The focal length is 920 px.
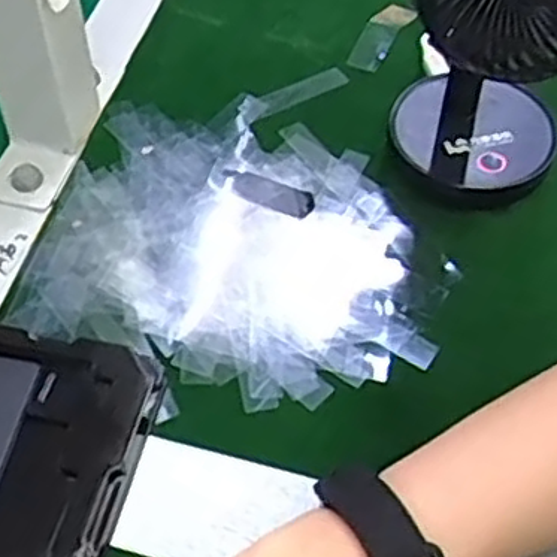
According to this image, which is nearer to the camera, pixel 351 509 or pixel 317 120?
pixel 351 509

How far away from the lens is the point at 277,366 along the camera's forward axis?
44.6cm

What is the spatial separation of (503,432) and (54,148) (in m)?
0.297

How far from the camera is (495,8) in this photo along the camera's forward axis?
41.5cm

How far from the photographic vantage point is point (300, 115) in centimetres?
56.0

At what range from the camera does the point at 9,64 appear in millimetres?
479

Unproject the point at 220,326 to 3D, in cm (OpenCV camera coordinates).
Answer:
(-2.9, 2.4, 46.0)

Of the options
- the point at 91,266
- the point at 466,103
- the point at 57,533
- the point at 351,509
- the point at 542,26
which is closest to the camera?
the point at 351,509

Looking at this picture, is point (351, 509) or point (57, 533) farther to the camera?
point (57, 533)

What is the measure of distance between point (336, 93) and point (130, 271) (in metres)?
0.191

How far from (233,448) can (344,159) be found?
197mm

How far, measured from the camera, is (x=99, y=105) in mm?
543

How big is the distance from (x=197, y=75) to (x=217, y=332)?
0.695ft

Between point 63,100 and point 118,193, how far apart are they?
5.9 cm

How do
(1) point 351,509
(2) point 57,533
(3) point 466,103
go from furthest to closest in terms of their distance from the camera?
(3) point 466,103 > (2) point 57,533 > (1) point 351,509

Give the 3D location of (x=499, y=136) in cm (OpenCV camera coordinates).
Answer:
(12.6, -8.1, 52.1)

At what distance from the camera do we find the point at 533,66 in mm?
441

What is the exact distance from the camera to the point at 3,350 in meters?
0.438

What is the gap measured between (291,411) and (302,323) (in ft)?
0.164

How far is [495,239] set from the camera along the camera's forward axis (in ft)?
1.652

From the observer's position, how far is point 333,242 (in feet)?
1.622

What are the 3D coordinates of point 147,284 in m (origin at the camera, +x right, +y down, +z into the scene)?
(-0.067, 0.003, 0.474)

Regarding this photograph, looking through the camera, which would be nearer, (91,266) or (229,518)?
(229,518)
